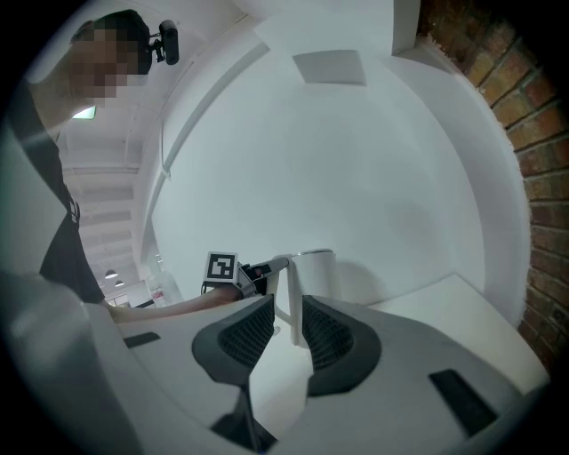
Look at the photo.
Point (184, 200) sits 83 cm from the camera.
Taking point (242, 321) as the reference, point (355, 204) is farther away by 32 cm.
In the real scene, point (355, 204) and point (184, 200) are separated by 107 cm, point to point.
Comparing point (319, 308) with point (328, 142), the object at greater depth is point (328, 142).
